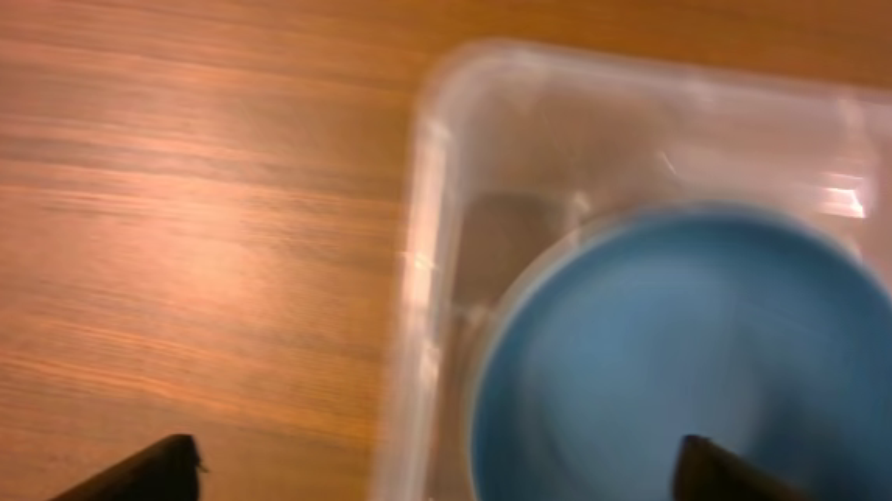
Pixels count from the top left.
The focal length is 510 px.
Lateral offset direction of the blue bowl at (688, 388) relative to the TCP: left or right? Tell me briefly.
Easy: right.

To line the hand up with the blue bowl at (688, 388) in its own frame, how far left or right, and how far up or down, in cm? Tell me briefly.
Move 13.6 centimetres right and 10.1 centimetres down.

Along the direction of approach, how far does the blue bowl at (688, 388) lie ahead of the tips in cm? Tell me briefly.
Around 15.1 centimetres to go.

